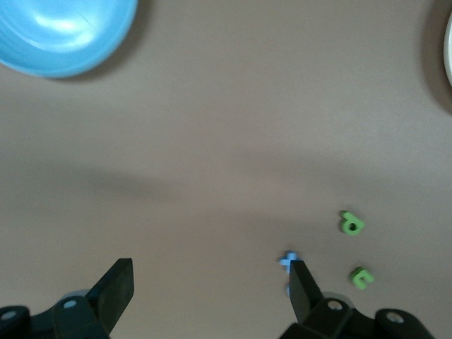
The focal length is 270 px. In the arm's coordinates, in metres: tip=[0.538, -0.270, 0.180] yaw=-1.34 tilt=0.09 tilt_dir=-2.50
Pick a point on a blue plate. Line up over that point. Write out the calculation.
Blue plate: pixel (51, 38)
Going straight down, the gripper lands at: (214, 195)
Offset right in the picture: about -0.175 m
Offset up in the picture: about 0.187 m
Picture right, in the arm's axes = (cos(yaw), sin(yaw)) = (cos(-1.34), sin(-1.34)) = (0.229, -0.973)
Picture up, in the arm's axes = (-sin(yaw), cos(yaw)) = (0.973, 0.229)
Move = offset right * picture right + offset up * picture up = -0.175 * (0.229, -0.973) + 0.187 * (0.973, 0.229) = (0.142, 0.213) m
Goal = tip + move = (0.538, -0.270) + (0.142, 0.213) = (0.680, -0.057) m
Distance to move = sqrt(0.142^2 + 0.213^2) = 0.256 m
Lined up before the move (within 0.02 m)? 0.256 >= 0.02, so no
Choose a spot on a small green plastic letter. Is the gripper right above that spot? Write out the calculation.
Small green plastic letter: pixel (352, 225)
Going straight down, the gripper lands at: (214, 195)
Offset right in the picture: about 0.183 m
Offset up in the picture: about -0.045 m
Picture right, in the arm's axes = (cos(yaw), sin(yaw)) = (cos(-1.34), sin(-1.34)) = (0.229, -0.973)
Picture up, in the arm's axes = (-sin(yaw), cos(yaw)) = (0.973, 0.229)
Move = offset right * picture right + offset up * picture up = 0.183 * (0.229, -0.973) + (-0.045) * (0.973, 0.229) = (-0.002, -0.188) m
Goal = tip + move = (0.538, -0.270) + (-0.002, -0.188) = (0.536, -0.458) m
Distance to move = sqrt((-0.002)^2 + (-0.188)^2) = 0.188 m
Lined up (within 0.02 m)? 0.188 >= 0.02, so no
